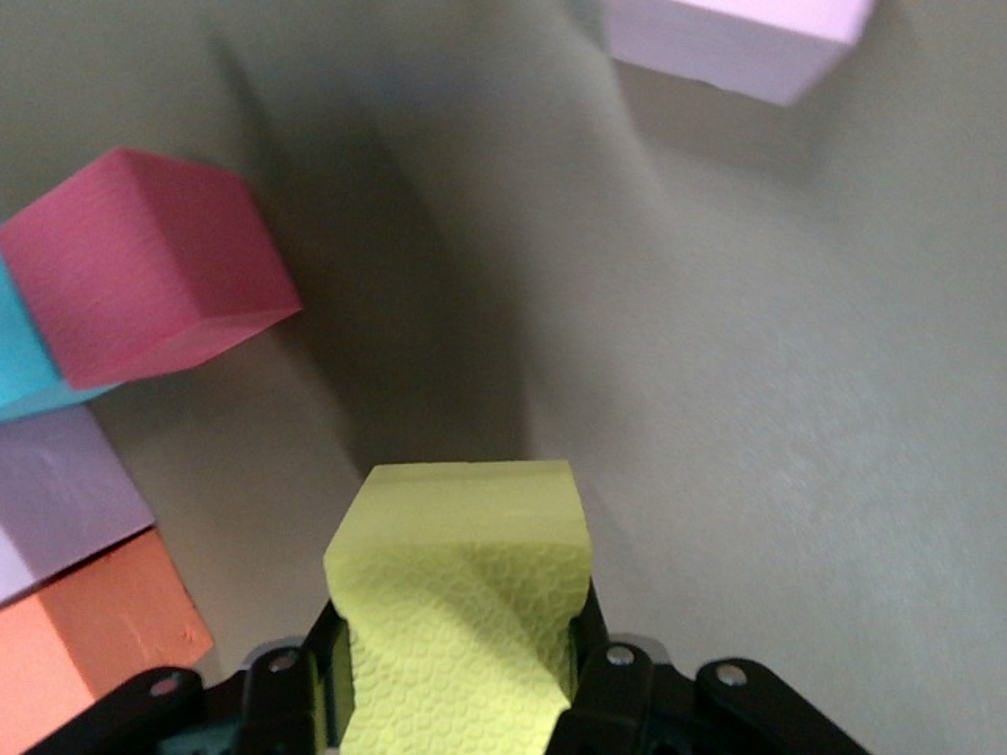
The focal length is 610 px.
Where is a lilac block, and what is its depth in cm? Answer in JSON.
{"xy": [71, 502], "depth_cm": 24.8}
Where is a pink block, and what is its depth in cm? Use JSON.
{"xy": [145, 263], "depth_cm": 18.9}
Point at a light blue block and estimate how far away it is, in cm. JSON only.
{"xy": [33, 386], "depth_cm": 20.7}
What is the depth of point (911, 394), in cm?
20.8
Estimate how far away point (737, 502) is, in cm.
22.6
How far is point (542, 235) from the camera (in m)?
0.224
